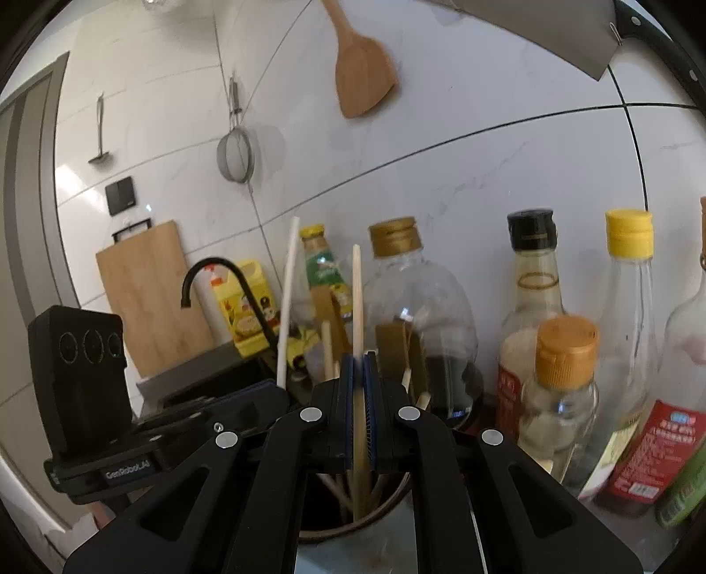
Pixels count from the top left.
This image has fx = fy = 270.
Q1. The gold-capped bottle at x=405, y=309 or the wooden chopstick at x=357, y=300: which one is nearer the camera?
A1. The wooden chopstick.

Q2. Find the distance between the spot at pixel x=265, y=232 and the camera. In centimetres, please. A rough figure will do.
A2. 70 cm.

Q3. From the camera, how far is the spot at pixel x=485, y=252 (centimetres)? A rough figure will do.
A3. 22 cm.

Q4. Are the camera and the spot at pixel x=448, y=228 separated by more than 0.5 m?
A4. No.

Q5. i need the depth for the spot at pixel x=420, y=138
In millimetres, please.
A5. 220 mm.

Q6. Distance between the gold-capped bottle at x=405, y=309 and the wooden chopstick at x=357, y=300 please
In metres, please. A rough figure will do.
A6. 0.04 m.

